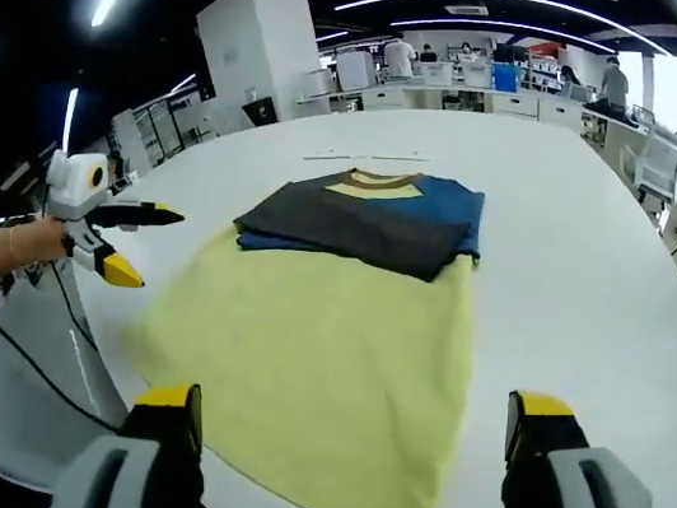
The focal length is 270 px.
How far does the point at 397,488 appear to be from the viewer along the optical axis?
0.108 m

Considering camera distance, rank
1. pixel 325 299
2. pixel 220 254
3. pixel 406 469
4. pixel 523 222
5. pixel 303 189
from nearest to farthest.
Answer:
pixel 406 469
pixel 325 299
pixel 523 222
pixel 220 254
pixel 303 189

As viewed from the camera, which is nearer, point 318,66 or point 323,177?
point 323,177

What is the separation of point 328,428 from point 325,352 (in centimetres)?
6.2

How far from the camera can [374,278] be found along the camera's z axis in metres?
0.247

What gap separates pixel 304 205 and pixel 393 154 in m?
0.251

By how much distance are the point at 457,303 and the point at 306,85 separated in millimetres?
3016

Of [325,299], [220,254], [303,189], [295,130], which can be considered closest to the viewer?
[325,299]

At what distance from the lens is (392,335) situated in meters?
0.195

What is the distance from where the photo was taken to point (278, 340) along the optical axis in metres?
0.215

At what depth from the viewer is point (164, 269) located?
1.176ft

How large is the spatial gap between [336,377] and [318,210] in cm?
22.9

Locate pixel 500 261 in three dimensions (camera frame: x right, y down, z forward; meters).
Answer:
(0.160, 0.006, 0.230)

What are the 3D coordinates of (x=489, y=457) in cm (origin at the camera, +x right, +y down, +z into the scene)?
(9.0, 12.3, 10.7)

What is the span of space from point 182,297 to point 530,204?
473 millimetres

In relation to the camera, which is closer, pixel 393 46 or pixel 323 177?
pixel 323 177

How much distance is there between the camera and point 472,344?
17.3cm

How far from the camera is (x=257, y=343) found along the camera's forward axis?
0.217 metres

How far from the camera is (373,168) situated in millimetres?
472

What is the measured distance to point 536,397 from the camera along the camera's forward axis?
7.1cm

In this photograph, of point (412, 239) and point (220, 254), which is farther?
point (220, 254)

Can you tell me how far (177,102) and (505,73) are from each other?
6102 mm

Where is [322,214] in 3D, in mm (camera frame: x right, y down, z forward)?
(-21, -51, 343)
